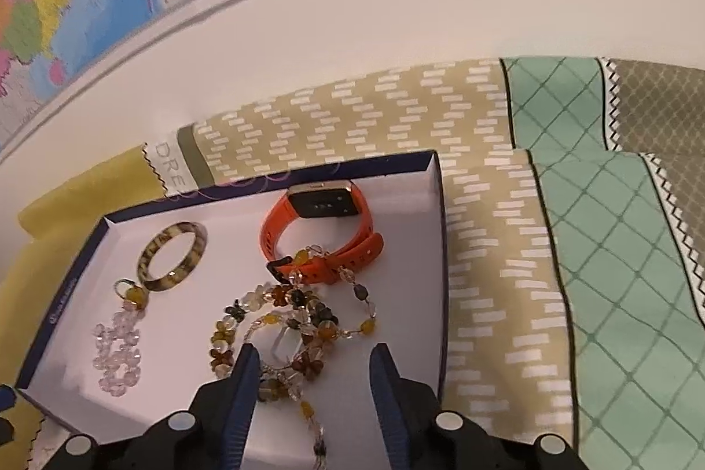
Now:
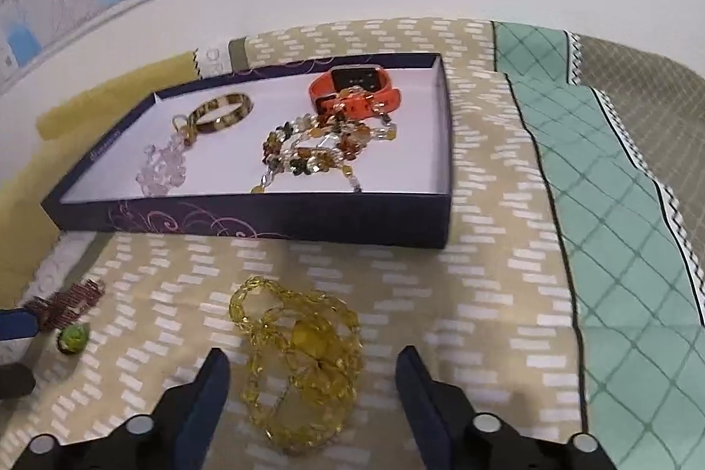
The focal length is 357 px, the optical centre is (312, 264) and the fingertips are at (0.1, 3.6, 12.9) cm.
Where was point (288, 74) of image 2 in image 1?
[240, 195]
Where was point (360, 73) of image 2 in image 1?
[327, 196]
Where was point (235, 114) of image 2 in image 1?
[185, 265]
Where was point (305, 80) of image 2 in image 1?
[261, 204]
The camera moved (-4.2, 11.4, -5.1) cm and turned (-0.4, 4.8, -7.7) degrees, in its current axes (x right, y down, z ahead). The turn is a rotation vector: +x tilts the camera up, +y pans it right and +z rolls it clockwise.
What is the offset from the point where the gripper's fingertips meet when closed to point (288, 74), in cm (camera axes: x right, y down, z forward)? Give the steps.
Match in image 1: (240, 195)
Lens distortion: too large to triangulate
Estimated depth ≈ 28.9 cm
Right of the camera ≈ -2.2 cm
Down from the camera ≈ -17.1 cm
Offset = (right, down, depth) - fingertips = (-2.2, -17.1, 28.9) - (0.1, 3.6, 12.9) = (-2.3, -20.7, 16.0) cm
Between the fingers? no
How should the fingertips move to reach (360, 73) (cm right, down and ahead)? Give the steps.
Match in image 1: (327, 196)
Lens distortion: too large to triangulate
Estimated depth ≈ 25.7 cm
Right of the camera ≈ 3.9 cm
Down from the camera ≈ -15.4 cm
Offset = (right, down, depth) - fingertips = (3.9, -15.4, 25.7) - (0.1, 3.6, 12.9) = (3.8, -19.0, 12.8) cm
Between the fingers? no
